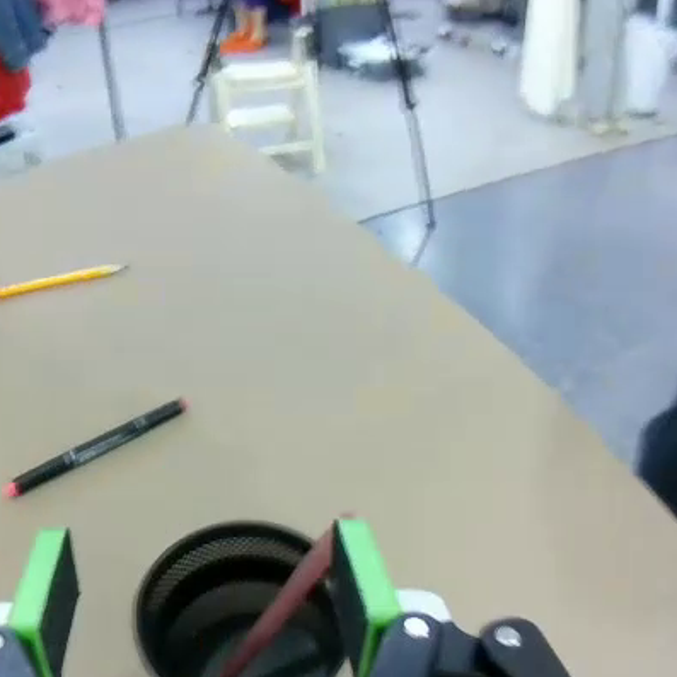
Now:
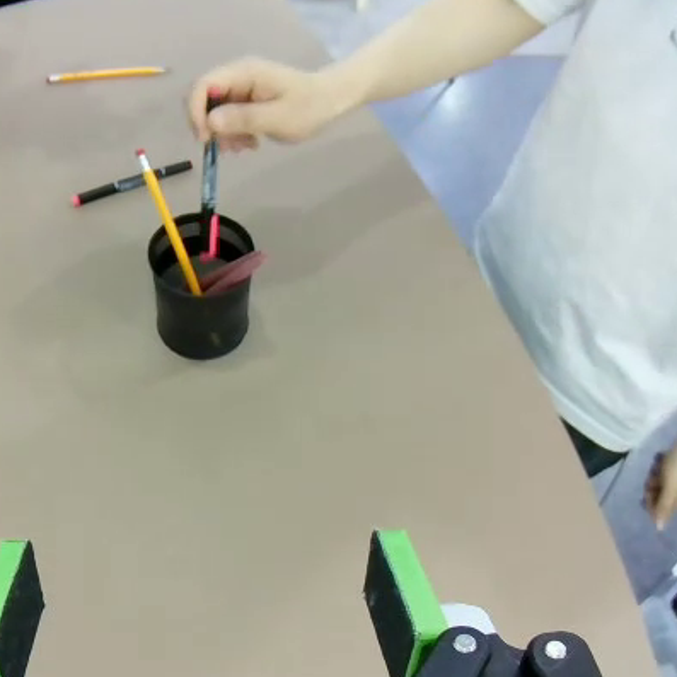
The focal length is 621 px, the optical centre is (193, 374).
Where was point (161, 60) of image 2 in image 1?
[115, 253]
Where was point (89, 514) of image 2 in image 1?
out of view
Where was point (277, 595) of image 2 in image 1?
out of view
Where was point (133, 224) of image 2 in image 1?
[107, 516]
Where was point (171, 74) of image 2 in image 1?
[128, 272]
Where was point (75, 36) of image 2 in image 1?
[1, 236]
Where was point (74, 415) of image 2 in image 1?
out of view
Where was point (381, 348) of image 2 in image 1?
hidden
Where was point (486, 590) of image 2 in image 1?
out of view
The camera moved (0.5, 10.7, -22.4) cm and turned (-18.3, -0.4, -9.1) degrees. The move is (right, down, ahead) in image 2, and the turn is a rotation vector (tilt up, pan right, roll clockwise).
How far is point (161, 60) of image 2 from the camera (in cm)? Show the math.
In image 1: (115, 253)
Lens distortion: too large to triangulate
Estimated depth ≈ 74.2 cm
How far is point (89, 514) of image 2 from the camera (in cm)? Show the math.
In image 1: out of view, so can't triangulate
Estimated depth ≈ 47.7 cm
